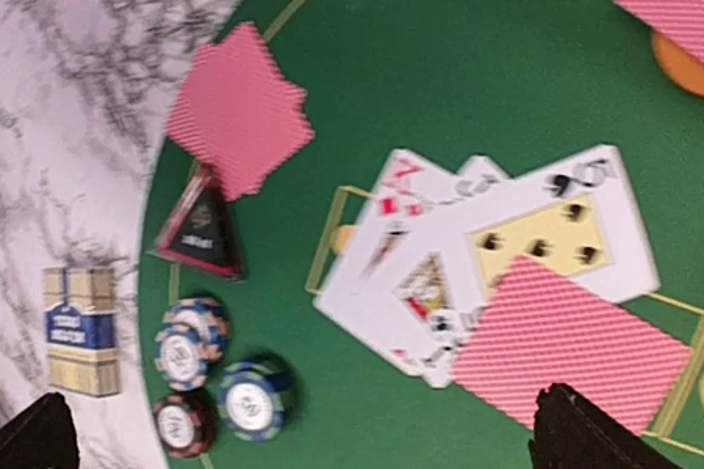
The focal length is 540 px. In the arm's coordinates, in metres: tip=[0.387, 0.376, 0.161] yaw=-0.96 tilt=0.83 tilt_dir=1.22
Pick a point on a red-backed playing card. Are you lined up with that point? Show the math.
Red-backed playing card: at (545, 332)
Where the gripper would land if lowered vertically: (485, 333)
Error right in the picture ≈ 0.025 m
Error up in the picture ≈ -0.001 m
Picture right, in the arm's axes = (cos(yaw), sin(yaw)) = (cos(-0.96), sin(-0.96)) = (0.574, -0.819)
Picture up, in the arm's axes = (-sin(yaw), cos(yaw)) = (0.819, 0.574)
Move = error right × picture right + error up × picture up = 0.025 × (0.574, -0.819) + (-0.001) × (0.819, 0.574) = (0.014, -0.021) m
New position = tip + move = (0.387, 0.376) + (0.014, -0.021) = (0.401, 0.355) m
Distance to move = √(0.014² + (-0.021)²) = 0.025 m
Lined up (within 0.02 m)? 0.025 ≥ 0.02, so no
